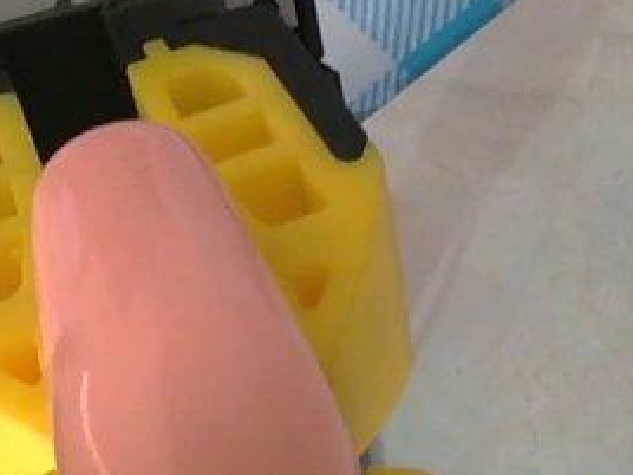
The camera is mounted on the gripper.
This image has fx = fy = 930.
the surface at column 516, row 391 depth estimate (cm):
46
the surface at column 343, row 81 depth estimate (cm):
73
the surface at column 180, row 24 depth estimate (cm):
14
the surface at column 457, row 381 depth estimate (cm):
48
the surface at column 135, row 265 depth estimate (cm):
7
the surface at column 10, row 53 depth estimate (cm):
14
